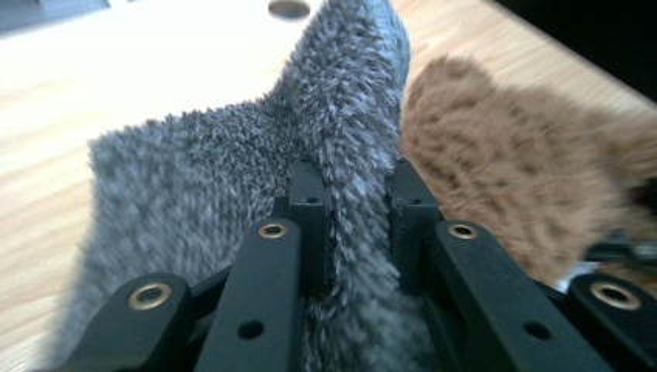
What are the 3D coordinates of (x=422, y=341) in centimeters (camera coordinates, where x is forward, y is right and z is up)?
(8.0, 2.2, -3.7)

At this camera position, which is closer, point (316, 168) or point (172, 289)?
point (172, 289)

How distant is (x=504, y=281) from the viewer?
6.1 cm

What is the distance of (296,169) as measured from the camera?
0.103m

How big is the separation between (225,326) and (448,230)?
52 mm

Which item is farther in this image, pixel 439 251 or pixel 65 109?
pixel 65 109

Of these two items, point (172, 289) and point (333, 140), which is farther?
point (333, 140)

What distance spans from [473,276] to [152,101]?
0.998 ft

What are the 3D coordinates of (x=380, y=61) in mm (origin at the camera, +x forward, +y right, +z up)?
(112, 17, 42)

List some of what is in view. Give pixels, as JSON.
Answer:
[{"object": "grey fleece garment", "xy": [233, 179]}]

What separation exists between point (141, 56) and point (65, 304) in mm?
229

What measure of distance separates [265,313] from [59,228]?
23.9 centimetres

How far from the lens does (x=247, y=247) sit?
0.236 ft

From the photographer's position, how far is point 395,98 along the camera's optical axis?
109mm

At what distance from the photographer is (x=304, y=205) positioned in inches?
3.33

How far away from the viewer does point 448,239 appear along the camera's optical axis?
0.074 metres

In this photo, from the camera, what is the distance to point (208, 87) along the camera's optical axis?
30.7 centimetres

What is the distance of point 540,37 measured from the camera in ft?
1.363
